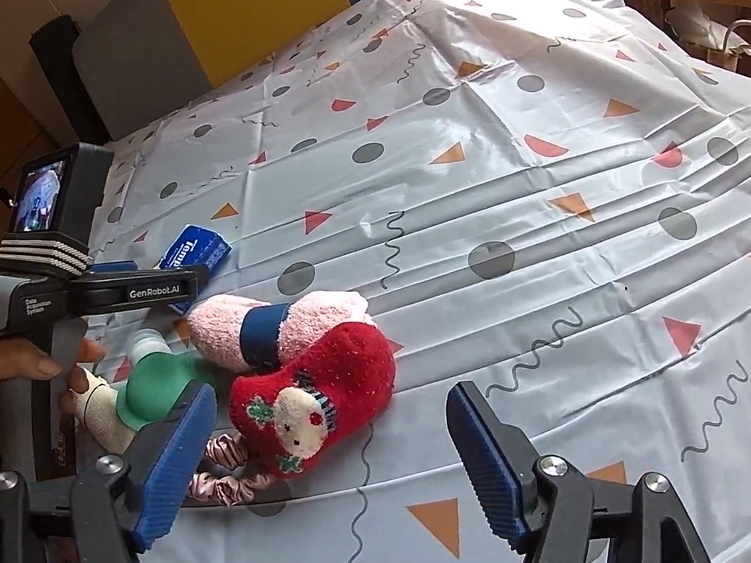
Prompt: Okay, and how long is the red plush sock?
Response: 8.6 centimetres

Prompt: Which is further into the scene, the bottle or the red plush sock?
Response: the bottle

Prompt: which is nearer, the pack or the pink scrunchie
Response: the pink scrunchie

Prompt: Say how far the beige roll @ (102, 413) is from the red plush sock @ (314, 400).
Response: 18.1 centimetres

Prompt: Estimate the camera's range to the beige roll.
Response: 24.5 centimetres

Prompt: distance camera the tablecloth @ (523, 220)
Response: 23.6 centimetres

